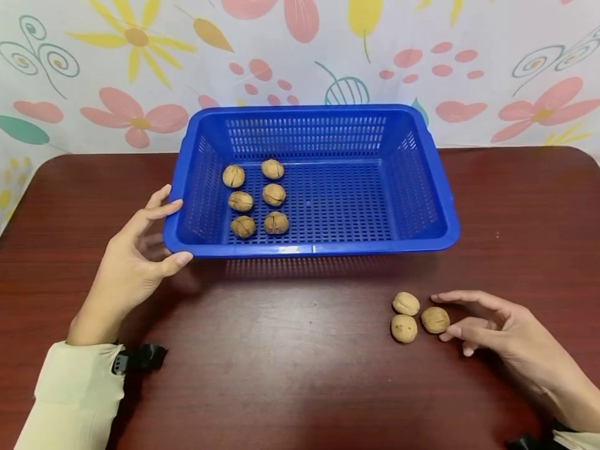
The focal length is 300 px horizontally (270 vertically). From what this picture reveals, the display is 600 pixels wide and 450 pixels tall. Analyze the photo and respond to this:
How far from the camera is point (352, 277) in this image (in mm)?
429

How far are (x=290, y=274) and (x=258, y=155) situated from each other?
24.7cm

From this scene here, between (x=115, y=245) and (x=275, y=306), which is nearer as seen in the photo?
(x=115, y=245)

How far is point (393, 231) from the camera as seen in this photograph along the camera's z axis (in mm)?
449

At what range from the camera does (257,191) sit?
501 millimetres

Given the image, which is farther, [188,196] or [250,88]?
[250,88]

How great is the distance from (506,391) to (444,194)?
0.888 feet

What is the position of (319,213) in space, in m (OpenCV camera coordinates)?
(0.031, -0.021, 0.473)

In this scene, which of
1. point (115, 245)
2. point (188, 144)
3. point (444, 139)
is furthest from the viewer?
point (444, 139)

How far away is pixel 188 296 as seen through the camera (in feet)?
1.36

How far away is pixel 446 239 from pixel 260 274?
0.823 ft

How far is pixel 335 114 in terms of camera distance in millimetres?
474

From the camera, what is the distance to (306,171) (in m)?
0.52

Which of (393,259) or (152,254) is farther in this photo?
(393,259)

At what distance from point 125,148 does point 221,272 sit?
12.72 inches

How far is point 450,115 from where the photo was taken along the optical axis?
45.0cm

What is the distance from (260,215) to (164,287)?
179 millimetres

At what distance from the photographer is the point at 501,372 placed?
13.88 inches

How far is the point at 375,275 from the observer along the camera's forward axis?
0.43m

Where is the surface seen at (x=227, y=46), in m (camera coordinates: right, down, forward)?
(-0.088, -0.241, 0.363)

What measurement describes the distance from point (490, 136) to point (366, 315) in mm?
403

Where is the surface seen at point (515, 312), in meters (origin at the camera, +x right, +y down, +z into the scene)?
(0.241, 0.108, 0.325)

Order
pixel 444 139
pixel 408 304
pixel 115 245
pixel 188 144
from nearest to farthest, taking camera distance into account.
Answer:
pixel 115 245, pixel 408 304, pixel 188 144, pixel 444 139
